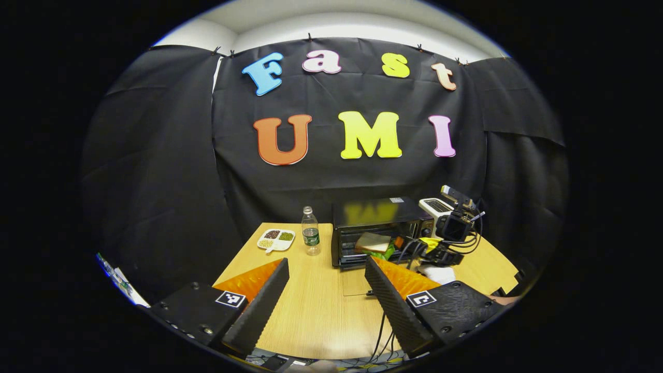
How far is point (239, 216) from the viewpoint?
90.5cm

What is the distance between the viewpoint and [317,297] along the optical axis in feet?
1.269

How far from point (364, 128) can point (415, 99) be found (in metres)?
0.413

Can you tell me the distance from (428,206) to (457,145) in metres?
0.605

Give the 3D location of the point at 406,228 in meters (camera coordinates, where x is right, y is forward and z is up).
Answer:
(0.277, 0.532, -0.154)

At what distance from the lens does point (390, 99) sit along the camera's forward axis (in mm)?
778

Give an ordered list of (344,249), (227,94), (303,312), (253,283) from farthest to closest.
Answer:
(227,94)
(344,249)
(303,312)
(253,283)

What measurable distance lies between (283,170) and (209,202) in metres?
0.462

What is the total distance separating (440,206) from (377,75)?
88.5cm

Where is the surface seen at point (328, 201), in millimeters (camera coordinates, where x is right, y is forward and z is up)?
(-7, 888, -67)

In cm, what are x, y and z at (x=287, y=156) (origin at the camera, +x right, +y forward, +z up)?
(-22.4, 83.9, 20.8)

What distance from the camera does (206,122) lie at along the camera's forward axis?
64.4cm

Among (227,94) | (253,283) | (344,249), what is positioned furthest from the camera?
(227,94)

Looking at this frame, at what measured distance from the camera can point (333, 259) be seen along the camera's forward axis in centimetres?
50.4

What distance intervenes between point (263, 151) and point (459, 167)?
1207mm

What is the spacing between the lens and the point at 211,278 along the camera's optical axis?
61.0 centimetres

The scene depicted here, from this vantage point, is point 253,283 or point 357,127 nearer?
point 253,283

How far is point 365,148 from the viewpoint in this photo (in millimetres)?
848

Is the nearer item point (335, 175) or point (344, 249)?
point (344, 249)

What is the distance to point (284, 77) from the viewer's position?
711mm

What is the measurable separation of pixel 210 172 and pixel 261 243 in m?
0.515

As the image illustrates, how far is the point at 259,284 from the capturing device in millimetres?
91
